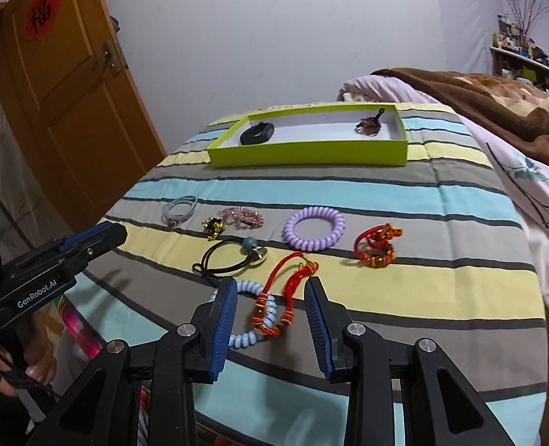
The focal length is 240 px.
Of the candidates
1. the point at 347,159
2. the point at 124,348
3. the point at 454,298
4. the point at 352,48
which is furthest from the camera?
the point at 352,48

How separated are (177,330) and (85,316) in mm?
219

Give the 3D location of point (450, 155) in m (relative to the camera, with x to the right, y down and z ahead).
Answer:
(0.226, -0.086, 0.242)

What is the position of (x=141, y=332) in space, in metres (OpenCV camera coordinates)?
(-0.114, 0.094, 0.169)

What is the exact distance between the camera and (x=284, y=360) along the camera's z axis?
0.135m

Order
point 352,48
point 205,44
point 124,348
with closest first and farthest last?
1. point 124,348
2. point 205,44
3. point 352,48

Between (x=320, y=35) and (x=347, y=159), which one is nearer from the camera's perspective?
(x=347, y=159)

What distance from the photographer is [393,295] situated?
0.150 meters

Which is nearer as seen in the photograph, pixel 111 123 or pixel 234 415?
pixel 234 415

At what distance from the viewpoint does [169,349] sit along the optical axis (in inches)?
2.55

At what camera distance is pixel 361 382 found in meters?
0.053

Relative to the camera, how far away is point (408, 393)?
0.058 m

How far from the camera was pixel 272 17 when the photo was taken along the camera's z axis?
3.145ft

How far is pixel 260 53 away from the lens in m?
1.100

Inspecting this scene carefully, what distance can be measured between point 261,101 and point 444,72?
1.001 metres

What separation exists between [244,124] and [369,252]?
0.353 metres

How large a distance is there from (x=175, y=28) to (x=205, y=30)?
0.563 feet

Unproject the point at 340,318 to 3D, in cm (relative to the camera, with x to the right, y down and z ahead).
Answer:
(2.5, 3.7, 8.6)

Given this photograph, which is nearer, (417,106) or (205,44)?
(417,106)

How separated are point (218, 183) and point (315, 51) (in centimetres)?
125.9

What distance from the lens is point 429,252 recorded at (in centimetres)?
16.5

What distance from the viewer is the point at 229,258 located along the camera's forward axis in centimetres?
21.5

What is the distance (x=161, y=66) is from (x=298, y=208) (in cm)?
134.5
